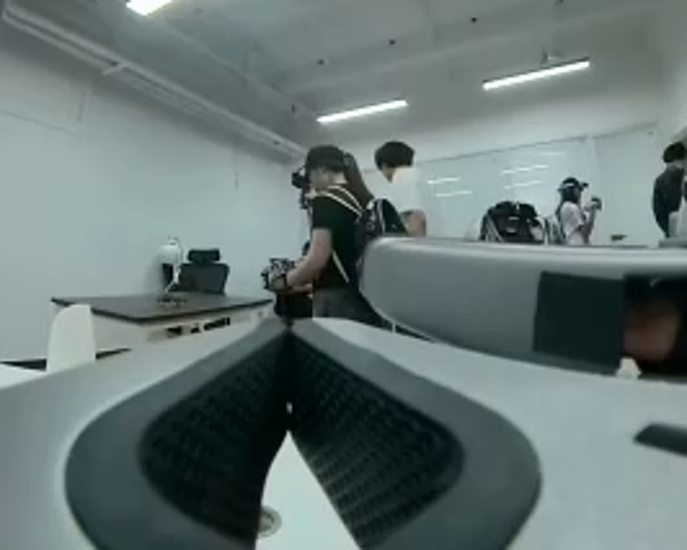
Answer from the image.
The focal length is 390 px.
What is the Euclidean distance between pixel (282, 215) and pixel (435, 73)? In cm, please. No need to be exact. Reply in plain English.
Pixel (282, 215) and pixel (435, 73) are 317 centimeters apart.

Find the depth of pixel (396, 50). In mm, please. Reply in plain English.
Pixel (396, 50) sits 4366 millimeters from the camera.

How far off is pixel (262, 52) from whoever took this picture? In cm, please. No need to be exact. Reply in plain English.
The range from the camera to pixel (262, 52) is 426 centimeters.

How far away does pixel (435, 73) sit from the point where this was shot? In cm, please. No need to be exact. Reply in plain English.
In camera coordinates, pixel (435, 73) has a depth of 490 centimeters.

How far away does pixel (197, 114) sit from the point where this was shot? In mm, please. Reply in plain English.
The z-distance from the camera to pixel (197, 114) is 4120 millimeters.

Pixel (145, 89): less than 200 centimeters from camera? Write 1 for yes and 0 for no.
0

